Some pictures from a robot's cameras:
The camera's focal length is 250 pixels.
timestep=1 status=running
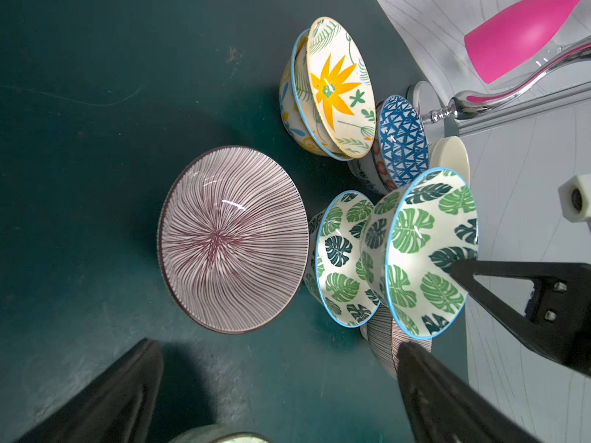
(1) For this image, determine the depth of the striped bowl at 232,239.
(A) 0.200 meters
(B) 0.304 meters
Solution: A
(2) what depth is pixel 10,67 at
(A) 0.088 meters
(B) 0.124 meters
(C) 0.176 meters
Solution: B
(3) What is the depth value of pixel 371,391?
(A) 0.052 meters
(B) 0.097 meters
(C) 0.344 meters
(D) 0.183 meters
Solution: C
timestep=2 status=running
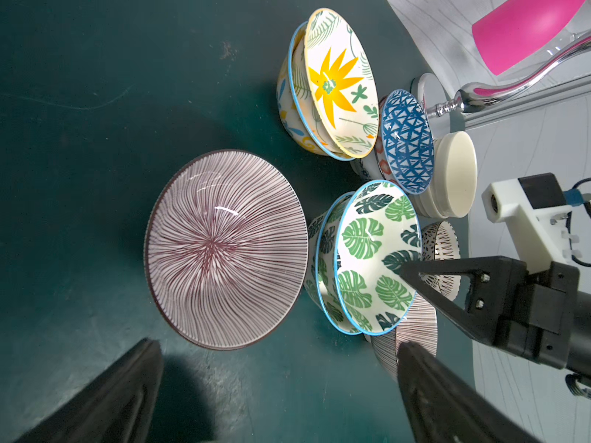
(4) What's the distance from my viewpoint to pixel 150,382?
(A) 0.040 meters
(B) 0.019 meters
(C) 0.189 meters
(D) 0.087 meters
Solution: D
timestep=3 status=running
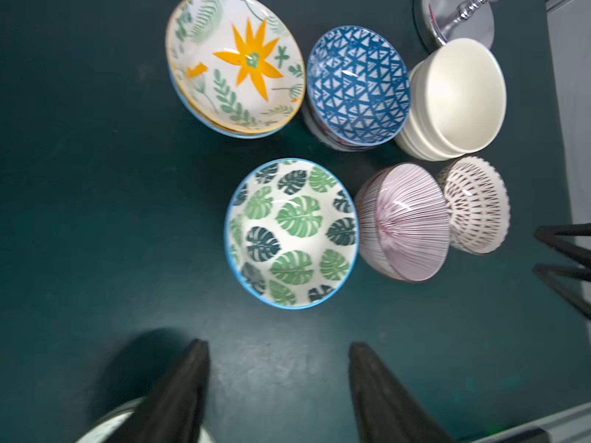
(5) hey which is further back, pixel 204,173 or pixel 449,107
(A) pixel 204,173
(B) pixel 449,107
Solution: B
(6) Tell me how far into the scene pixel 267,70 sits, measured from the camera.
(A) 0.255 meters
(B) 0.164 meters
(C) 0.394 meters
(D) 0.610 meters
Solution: A
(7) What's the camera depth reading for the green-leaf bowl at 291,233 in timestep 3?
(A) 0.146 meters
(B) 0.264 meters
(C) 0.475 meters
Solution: B
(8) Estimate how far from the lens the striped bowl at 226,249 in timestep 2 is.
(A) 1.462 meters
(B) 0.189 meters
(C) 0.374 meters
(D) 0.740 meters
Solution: B
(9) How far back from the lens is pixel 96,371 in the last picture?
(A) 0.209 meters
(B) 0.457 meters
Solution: A
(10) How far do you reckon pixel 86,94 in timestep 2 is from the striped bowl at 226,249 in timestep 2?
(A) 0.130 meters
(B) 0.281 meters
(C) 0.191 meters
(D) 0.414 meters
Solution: A
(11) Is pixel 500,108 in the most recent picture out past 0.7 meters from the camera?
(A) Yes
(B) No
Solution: B
